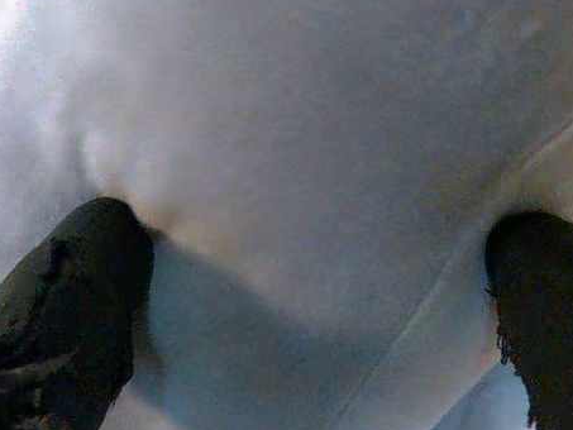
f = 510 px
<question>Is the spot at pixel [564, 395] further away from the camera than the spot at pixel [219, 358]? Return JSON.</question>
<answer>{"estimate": false}</answer>
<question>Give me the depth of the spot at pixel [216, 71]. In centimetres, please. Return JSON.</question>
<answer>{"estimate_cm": 7.8}</answer>
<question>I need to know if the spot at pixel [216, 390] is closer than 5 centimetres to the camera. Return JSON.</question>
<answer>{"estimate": false}</answer>
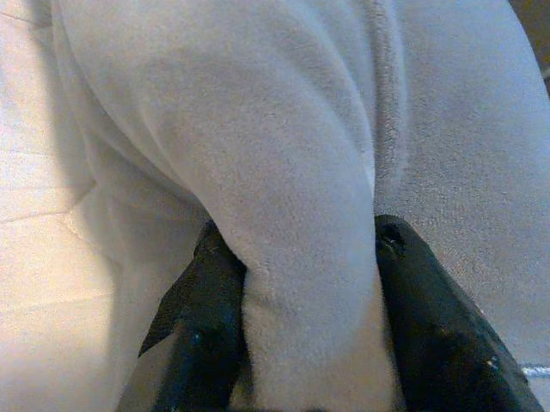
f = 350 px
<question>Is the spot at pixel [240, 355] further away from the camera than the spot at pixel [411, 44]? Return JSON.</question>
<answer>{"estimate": false}</answer>
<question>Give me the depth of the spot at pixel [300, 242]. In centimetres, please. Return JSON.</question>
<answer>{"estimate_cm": 6.1}</answer>
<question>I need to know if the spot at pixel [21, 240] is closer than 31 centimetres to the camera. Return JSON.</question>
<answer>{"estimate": true}</answer>
